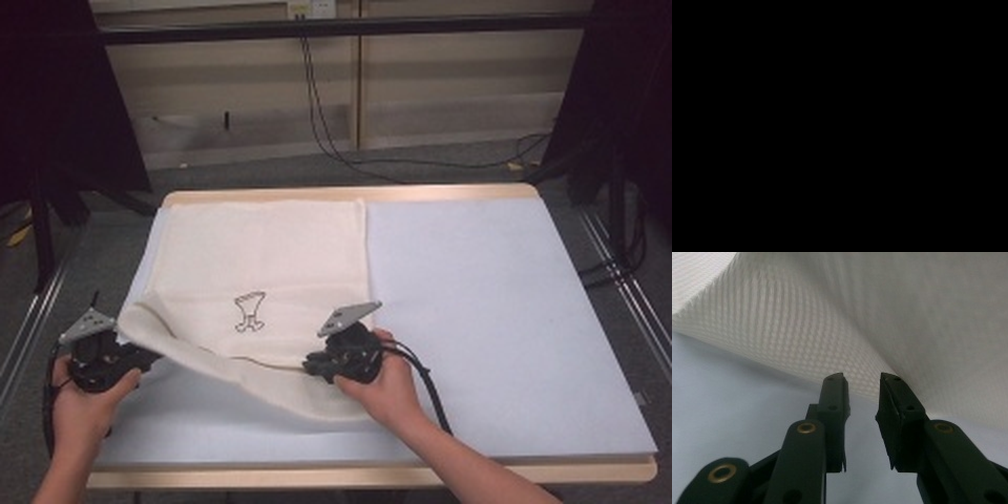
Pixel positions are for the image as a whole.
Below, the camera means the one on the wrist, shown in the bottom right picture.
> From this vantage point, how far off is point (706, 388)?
approximately 6.2 inches
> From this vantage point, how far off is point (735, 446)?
approximately 5.7 inches
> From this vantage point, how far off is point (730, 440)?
approximately 5.7 inches
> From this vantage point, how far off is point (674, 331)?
approximately 6.9 inches
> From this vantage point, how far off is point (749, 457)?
approximately 5.6 inches
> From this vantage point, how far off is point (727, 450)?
approximately 5.6 inches
